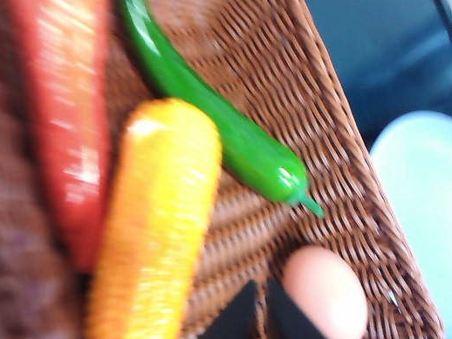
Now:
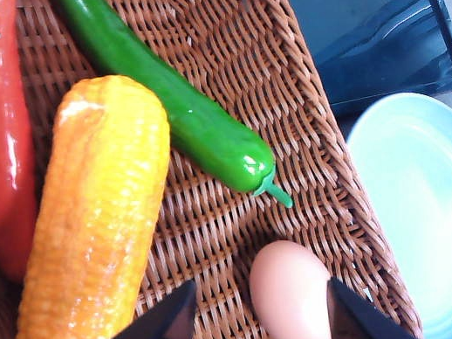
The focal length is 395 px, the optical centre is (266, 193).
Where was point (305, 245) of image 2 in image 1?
[334, 251]
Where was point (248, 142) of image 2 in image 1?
[283, 158]
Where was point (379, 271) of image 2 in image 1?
[403, 275]
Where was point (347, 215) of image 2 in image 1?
[373, 224]
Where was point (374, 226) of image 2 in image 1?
[398, 234]
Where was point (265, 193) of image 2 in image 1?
[297, 204]
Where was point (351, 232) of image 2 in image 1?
[376, 240]
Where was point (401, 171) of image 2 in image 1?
[423, 189]
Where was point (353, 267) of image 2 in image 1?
[379, 272]
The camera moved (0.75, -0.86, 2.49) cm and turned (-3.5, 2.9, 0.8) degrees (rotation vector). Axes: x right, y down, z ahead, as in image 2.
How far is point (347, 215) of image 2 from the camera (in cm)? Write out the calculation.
Same point in image 1: (373, 224)
Lens distortion: small
Corrected for the turn = (373, 224) rotated by (3.5, -2.9, -0.8) degrees = (352, 198)
Parallax in y = 198 - 215 = -17 px
Pixels from centre = 198 - 193 = 5 px
Depth = (focal length · move down - pixels from centre · move ahead) / parallax = (395 · (-0.86) - 5 · 2.49) / (-17) = (-339.7 - 12.45) / (-17) = -352.15 / (-17) = 20.7 cm
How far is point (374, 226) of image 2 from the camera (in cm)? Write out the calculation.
Same point in image 1: (398, 234)
Lens distortion: small
Corrected for the turn = (398, 234) rotated by (3.5, -2.9, -0.8) degrees = (376, 208)
Parallax in y = 208 - 226 = -18 px
Pixels from centre = 208 - 193 = 15 px
Depth = (focal length · move down - pixels from centre · move ahead) / parallax = (395 · (-0.86) - 15 · 2.49) / (-18) = (-339.7 - 37.35) / (-18) = -377.05 / (-18) = 20.9 cm
